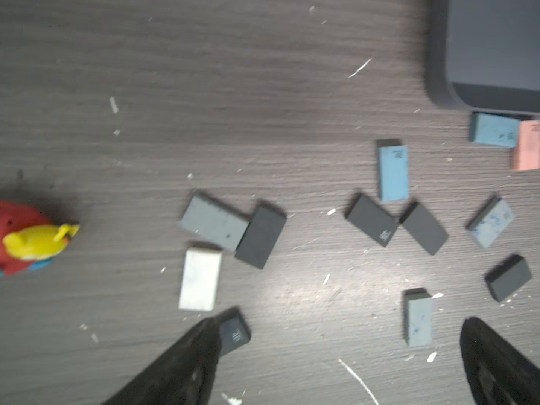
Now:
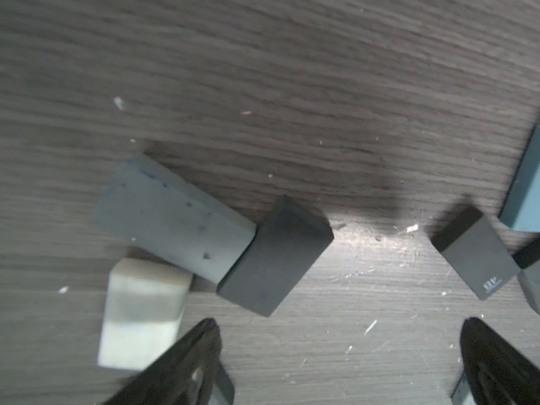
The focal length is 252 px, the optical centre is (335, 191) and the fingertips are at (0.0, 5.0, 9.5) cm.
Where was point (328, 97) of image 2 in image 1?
[273, 156]
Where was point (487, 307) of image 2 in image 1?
[399, 257]
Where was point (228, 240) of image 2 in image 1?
[237, 227]
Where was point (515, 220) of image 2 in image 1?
[382, 197]
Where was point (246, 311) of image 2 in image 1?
[250, 266]
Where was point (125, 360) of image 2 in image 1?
[191, 304]
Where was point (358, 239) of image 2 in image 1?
[303, 222]
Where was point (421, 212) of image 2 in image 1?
[333, 202]
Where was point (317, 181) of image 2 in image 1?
[275, 194]
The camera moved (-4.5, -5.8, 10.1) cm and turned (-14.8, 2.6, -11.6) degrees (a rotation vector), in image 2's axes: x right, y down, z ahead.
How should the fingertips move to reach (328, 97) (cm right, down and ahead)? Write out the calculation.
Same point in image 1: (273, 156)
Lens distortion: small
Corrected for the turn = (273, 156) rotated by (14.8, -2.6, 11.6) degrees = (271, 70)
Parallax in x = 271 − 328 = -57 px
Pixels from centre = 271 − 335 = -64 px
Depth = (focal length × move right − pixels from centre × move ahead) ÷ parallax = (252 × (-4.5) − (-64) × 10.1) ÷ (-57) = (-1134 − (-646.4)) ÷ (-57) = -487.6 ÷ (-57) = 8.6 cm
Right of the camera ≈ -0.2 cm
Down from the camera ≈ -3.0 cm
From the fingertips = (right, down, depth) − fingertips = (-0.2, -3.0, 8.6) − (0.0, 5.0, 9.5) = (-0.2, -8.0, -0.9) cm
Between the fingers? no
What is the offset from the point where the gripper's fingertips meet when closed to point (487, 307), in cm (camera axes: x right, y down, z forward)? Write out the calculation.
Same point in image 1: (399, 257)
Lens distortion: small
Corrected for the turn = (399, 257) rotated by (14.8, -2.6, 11.6) degrees = (377, 200)
Parallax in x = 377 − 487 = -110 px
Pixels from centre = 377 − 335 = 42 px
Depth = (focal length × move right − pixels from centre × move ahead) ÷ parallax = (252 × (-4.5) − 42 × 10.1) ÷ (-110) = (-1134 − 424.2) ÷ (-110) = -1558.2 ÷ (-110) = 14.2 cm
Right of the camera ≈ 8.6 cm
Down from the camera ≈ 6.1 cm
From the fingertips = (right, down, depth) − fingertips = (8.6, 6.1, 14.2) − (0.0, 5.0, 9.5) = (8.6, 1.1, 4.7) cm
Between the fingers? no
